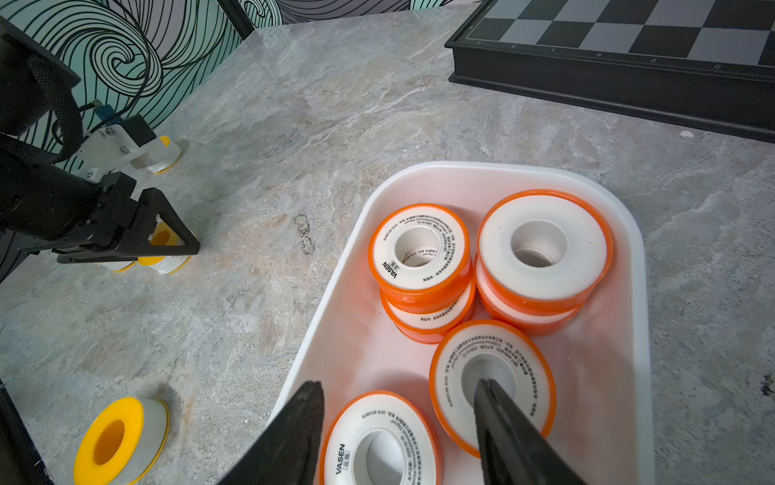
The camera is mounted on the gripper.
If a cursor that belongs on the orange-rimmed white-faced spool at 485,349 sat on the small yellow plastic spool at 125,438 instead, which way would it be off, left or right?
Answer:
Left
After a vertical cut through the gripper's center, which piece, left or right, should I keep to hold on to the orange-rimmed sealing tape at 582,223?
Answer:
Right
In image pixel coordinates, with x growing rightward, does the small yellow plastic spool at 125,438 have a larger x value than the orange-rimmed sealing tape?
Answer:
No
